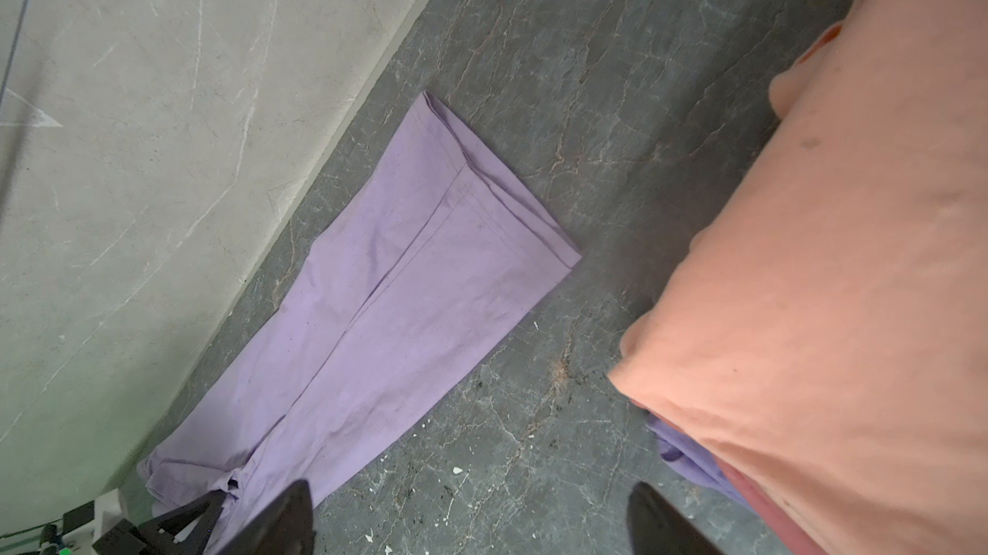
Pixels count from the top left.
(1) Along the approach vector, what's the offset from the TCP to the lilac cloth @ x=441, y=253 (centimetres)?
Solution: Around 24.9 cm.
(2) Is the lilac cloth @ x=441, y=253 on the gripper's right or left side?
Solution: Left.
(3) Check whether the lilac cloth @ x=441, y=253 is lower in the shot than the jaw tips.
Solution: No.
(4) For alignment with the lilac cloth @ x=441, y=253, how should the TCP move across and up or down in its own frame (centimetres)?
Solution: 2.4 cm left and 3.4 cm down.
